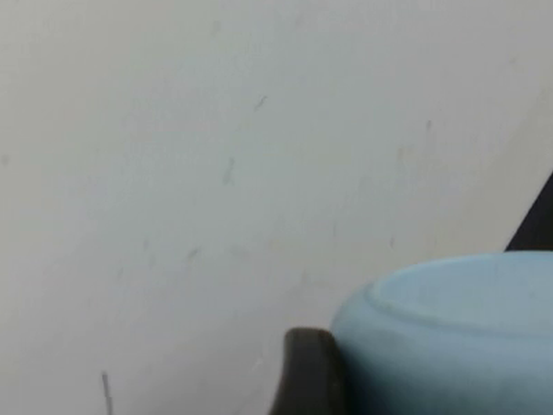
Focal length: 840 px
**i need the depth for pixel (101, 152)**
212 mm

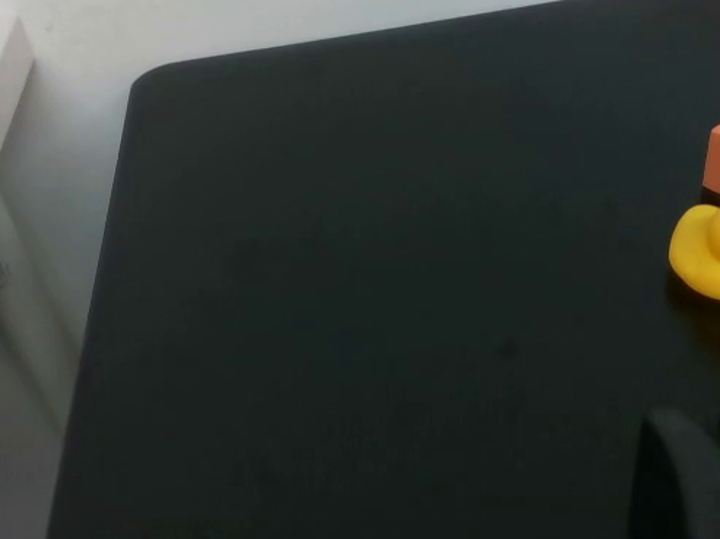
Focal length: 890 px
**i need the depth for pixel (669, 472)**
100 mm

